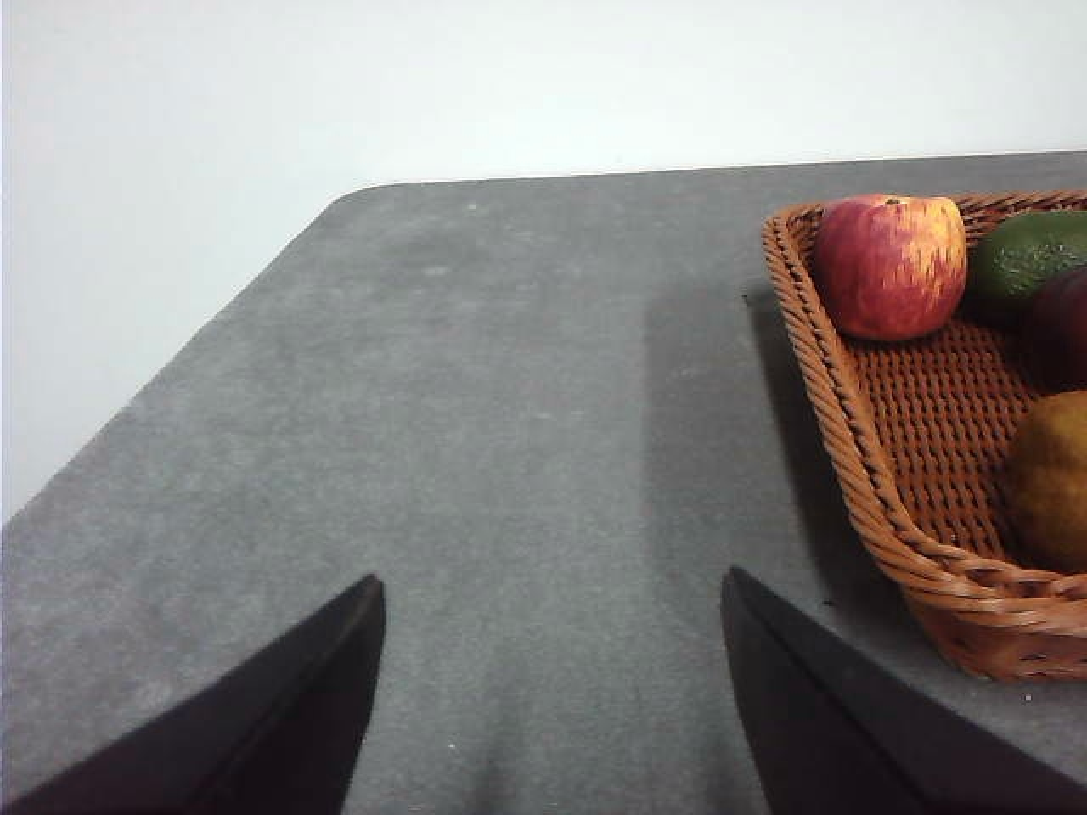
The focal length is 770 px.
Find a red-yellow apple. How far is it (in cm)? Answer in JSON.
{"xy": [890, 265], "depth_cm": 35.4}
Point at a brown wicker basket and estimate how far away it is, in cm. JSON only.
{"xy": [868, 491], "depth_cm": 22.2}
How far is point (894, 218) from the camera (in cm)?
35.7
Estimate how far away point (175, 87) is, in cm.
69.0
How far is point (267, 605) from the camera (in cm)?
28.5
